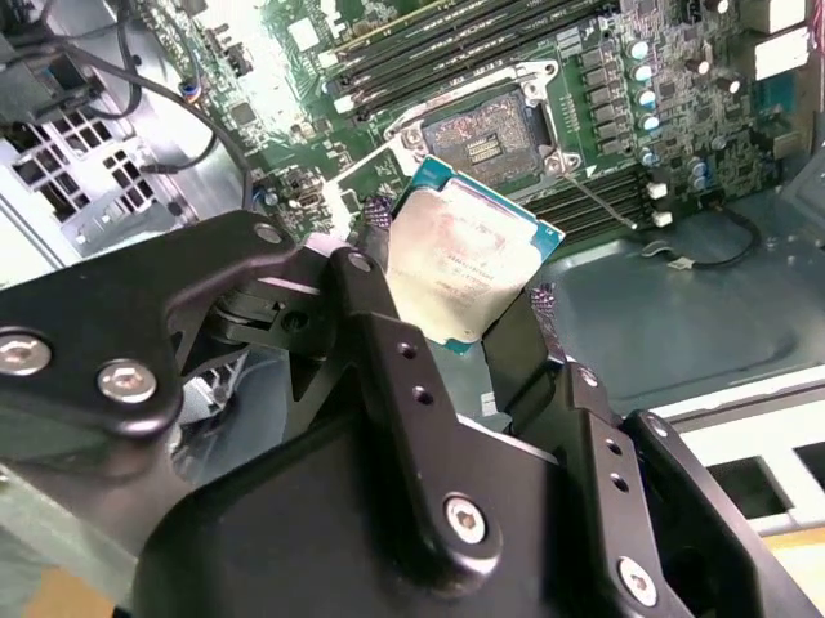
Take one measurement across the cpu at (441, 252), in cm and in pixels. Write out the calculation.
Real size ~ 4.2 cm
Edges: (392, 223), (515, 296)
Size in pixels = sqrt((515 - 392)**2 + (296 - 223)**2) = 143 px
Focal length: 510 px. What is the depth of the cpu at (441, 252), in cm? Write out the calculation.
Distance = focal length * real size / size in pixels = 510 * 4.2 / 143 = 15.0 cm
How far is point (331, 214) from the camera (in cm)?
32.5
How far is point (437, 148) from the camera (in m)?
0.299
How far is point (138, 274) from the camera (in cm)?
7.7
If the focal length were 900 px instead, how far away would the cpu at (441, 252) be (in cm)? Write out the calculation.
Distance = focal length * real size / size in pixels = 900 * 4.2 / 143 = 26.4 cm
